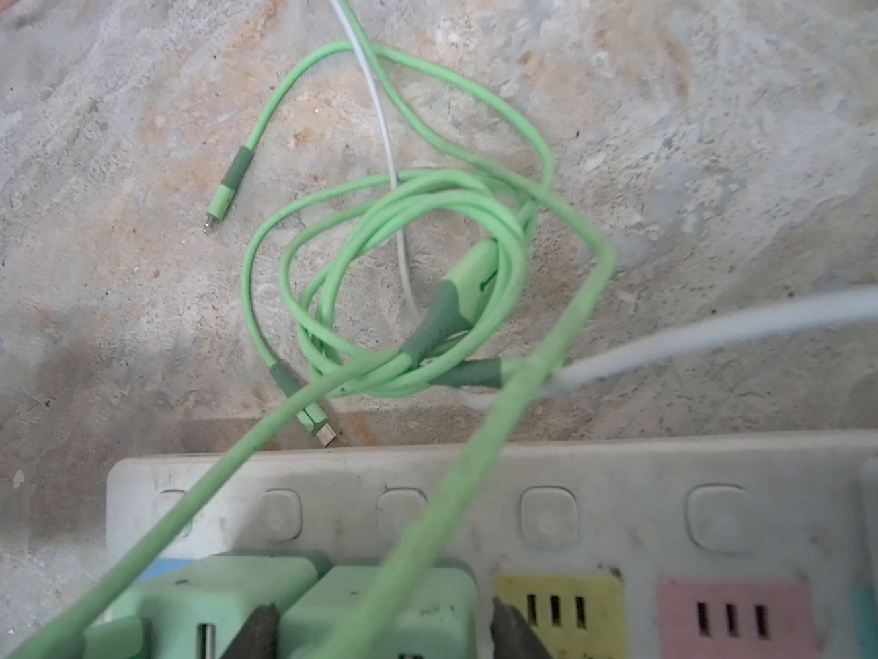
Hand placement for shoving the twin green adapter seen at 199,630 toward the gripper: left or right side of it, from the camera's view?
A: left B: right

A

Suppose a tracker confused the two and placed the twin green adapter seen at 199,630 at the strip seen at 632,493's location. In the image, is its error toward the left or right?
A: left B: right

B

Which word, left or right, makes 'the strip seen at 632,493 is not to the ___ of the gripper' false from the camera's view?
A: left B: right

B

